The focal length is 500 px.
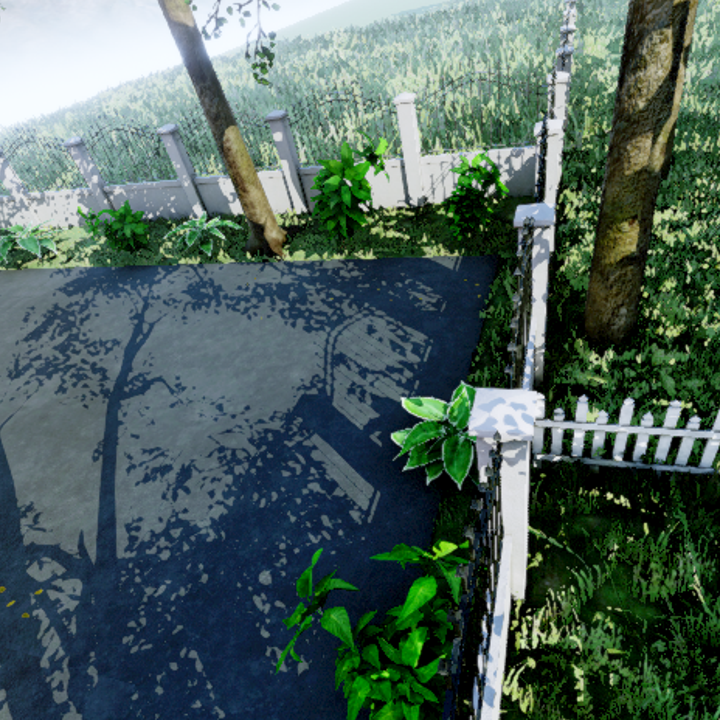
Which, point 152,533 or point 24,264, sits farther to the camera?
point 24,264

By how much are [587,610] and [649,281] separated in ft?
18.1

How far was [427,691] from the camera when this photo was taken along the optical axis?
3331mm

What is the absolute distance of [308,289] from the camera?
10996 mm

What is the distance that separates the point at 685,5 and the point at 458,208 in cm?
558

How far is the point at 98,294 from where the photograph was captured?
13061 millimetres

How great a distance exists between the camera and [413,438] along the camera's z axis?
19.3 ft

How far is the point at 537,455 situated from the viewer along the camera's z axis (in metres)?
5.83

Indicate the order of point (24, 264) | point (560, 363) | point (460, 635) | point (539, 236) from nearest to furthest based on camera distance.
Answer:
point (460, 635)
point (539, 236)
point (560, 363)
point (24, 264)

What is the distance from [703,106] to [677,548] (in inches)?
562

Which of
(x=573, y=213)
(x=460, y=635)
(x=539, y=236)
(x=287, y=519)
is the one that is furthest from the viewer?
(x=573, y=213)

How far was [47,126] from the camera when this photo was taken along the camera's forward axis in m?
33.8

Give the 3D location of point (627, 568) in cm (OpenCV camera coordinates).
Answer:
(278, 217, 479)

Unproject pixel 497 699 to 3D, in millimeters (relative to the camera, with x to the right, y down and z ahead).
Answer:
(1107, 2728, 3684)

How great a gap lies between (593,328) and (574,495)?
107 inches

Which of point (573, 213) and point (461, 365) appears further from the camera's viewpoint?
point (573, 213)

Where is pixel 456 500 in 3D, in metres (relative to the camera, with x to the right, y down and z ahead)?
(1.20, 1.73, 5.87)

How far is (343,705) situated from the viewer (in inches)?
172

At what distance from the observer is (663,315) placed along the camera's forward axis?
25.3 feet

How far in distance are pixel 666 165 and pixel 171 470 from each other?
11.0 metres

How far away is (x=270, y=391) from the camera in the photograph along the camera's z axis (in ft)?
27.6

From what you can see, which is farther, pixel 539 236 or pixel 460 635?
pixel 539 236

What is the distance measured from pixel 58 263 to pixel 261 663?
47.1 ft
